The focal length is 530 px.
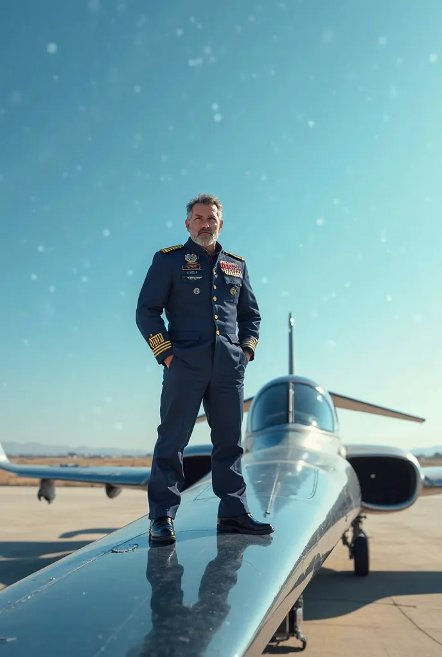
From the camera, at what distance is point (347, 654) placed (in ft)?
12.9

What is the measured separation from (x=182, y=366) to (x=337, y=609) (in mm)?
3979

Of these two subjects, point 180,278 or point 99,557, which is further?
point 180,278

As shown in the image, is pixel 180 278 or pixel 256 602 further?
pixel 180 278

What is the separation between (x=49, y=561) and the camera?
7832 mm

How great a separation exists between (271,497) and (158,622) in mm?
2050

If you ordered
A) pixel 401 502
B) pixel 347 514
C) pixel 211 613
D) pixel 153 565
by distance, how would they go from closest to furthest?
1. pixel 211 613
2. pixel 153 565
3. pixel 347 514
4. pixel 401 502

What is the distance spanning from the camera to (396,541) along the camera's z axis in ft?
36.2

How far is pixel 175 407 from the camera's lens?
2836 millimetres

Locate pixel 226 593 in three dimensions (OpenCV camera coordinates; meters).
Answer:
(0.02, 0.93, 1.84)

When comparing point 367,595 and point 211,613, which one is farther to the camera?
point 367,595

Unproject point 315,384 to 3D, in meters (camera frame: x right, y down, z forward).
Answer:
(1.37, 0.82, 7.69)

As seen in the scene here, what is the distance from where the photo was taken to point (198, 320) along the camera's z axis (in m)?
2.97

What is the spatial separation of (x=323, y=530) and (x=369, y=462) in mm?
5858

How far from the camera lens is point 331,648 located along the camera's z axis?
4086mm

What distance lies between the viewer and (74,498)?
70.6ft

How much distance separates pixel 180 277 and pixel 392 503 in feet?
21.8

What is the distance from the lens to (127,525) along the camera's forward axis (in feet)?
10.7

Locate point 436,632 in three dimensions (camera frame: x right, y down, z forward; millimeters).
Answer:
(1870, 2644, 4570)

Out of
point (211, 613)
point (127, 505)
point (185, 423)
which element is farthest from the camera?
point (127, 505)

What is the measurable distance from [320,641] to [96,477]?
6621 millimetres

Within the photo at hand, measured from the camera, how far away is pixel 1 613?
1664mm

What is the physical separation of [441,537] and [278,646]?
340 inches
